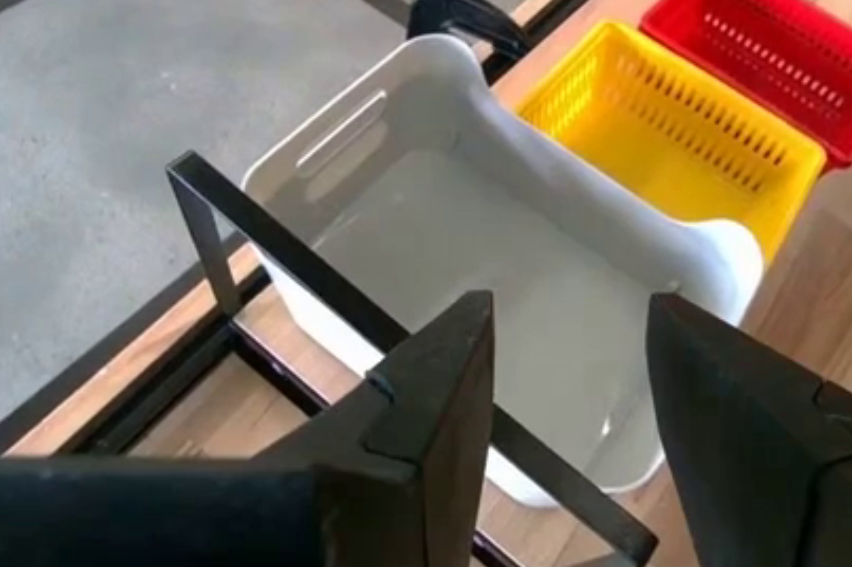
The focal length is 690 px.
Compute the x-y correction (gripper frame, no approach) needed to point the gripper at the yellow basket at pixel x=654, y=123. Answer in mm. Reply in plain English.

The alignment correction needed for the yellow basket at pixel x=654, y=123 in gripper coordinates is 78mm right and 49mm down.

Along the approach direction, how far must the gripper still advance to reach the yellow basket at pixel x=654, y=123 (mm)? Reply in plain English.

In the pointing direction, the distance still to close between the jaws and the yellow basket at pixel x=654, y=123 is 357mm.

